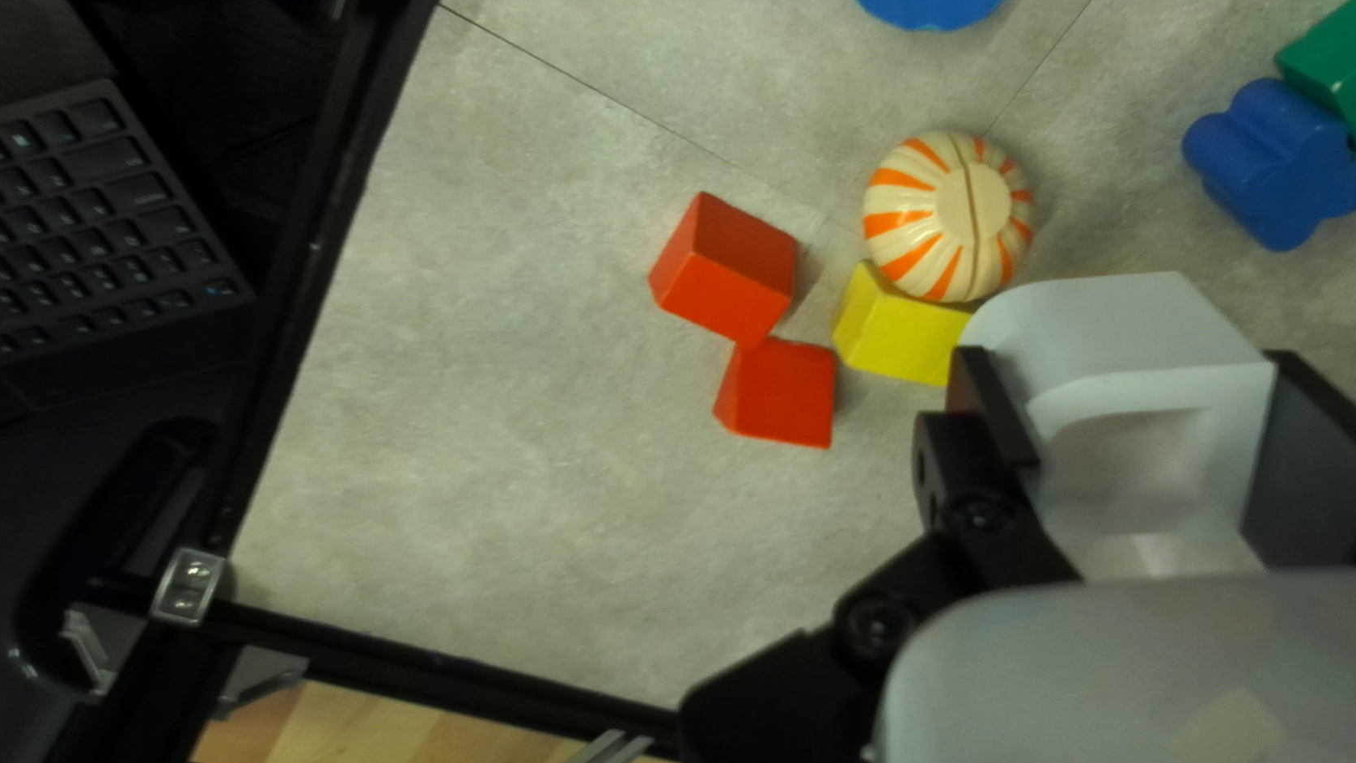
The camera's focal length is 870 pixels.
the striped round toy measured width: 2 in
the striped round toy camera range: 10 in
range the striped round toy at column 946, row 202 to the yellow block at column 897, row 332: 2 in
